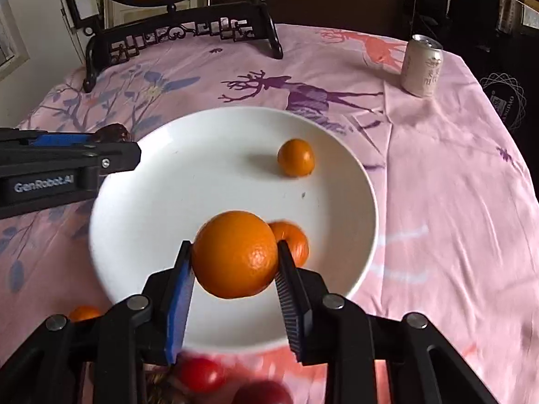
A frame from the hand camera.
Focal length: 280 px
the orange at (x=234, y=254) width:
0.033 m
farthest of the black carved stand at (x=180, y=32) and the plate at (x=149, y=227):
the black carved stand
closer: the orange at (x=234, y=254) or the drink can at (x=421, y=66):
the orange
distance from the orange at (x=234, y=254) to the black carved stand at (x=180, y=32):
0.525 m
